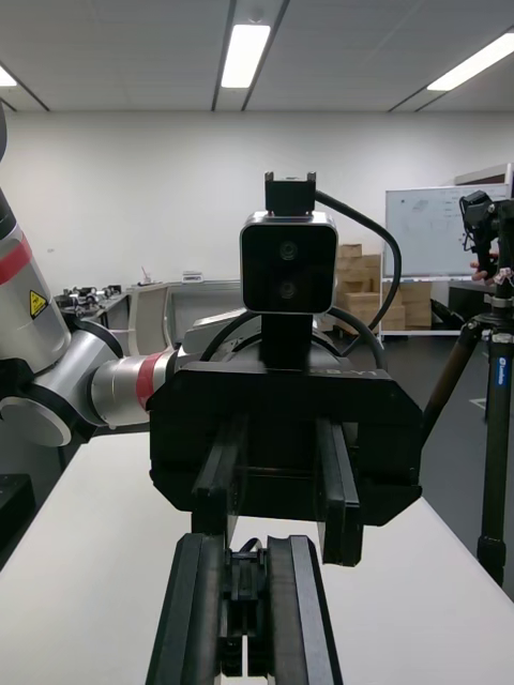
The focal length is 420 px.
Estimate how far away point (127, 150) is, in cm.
474.4
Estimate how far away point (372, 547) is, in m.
0.666
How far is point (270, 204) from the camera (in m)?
0.190
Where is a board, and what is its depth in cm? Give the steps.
Location: (428, 231)
Edge pixels: (445, 186), (449, 275)
Span in pixels = sqrt((449 - 445)^2 + (275 - 186)^2) = 89 px
Actual span: about 90.6 cm
Distance from the camera = focal length * actual span / span in pixels = 420 * 90.6 / 89 = 427.6 cm
